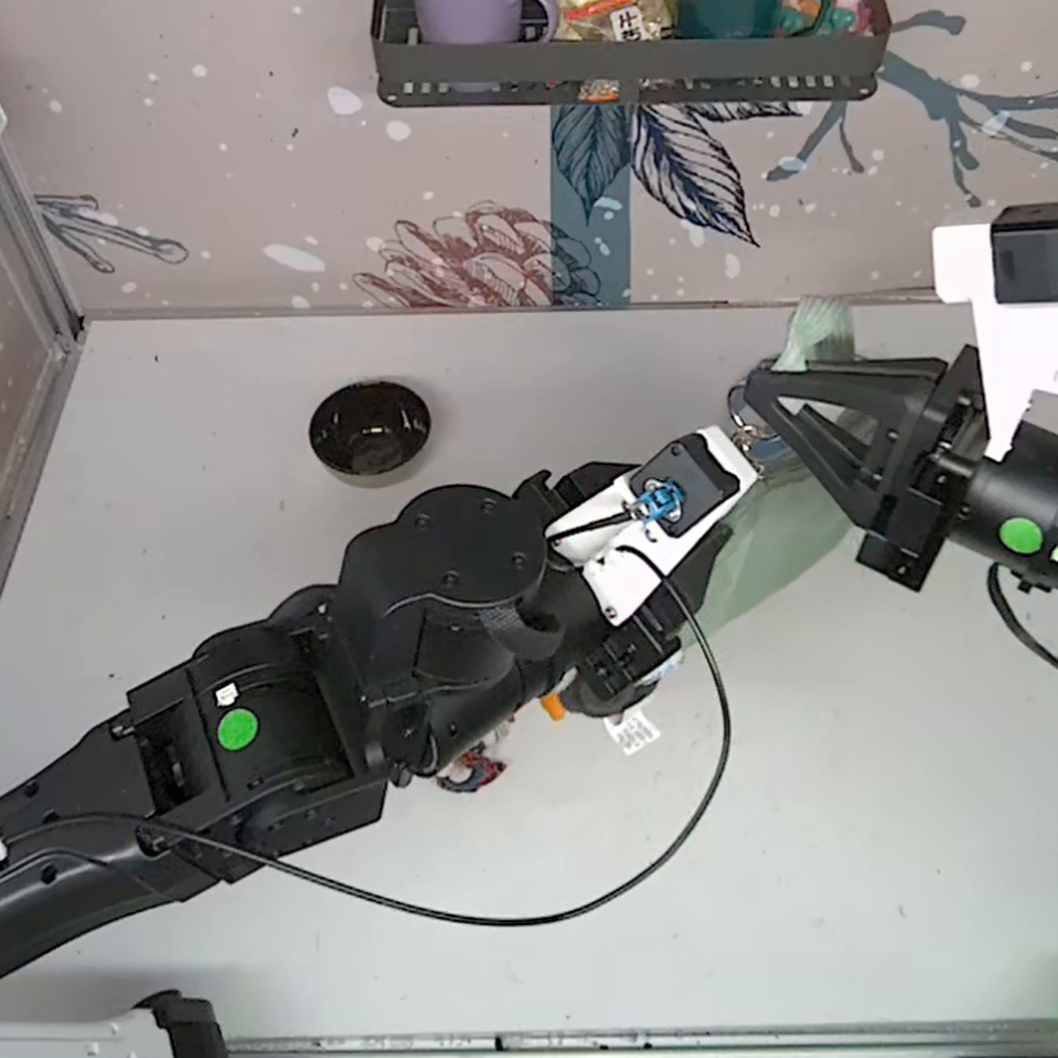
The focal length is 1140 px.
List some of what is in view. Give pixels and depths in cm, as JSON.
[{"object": "black bowl", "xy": [356, 423], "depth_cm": 107.6}]
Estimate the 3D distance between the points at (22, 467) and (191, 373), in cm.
19.4
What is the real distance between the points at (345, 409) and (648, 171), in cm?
40.1
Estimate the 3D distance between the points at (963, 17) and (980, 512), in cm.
75.7
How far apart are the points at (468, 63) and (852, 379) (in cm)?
51.5
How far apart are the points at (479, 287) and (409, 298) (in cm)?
7.9
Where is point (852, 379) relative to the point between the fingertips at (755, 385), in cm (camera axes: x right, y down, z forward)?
3.5, -0.2, -2.8
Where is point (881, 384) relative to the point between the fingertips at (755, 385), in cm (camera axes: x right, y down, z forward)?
4.5, 0.0, -3.7
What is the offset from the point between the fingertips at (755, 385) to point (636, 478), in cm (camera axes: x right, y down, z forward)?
-5.6, 3.8, -4.3
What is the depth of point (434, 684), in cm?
42.6
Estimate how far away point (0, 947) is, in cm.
40.7
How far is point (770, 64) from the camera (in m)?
0.889
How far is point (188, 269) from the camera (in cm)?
123.4
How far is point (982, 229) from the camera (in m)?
0.413
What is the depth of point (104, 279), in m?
1.239
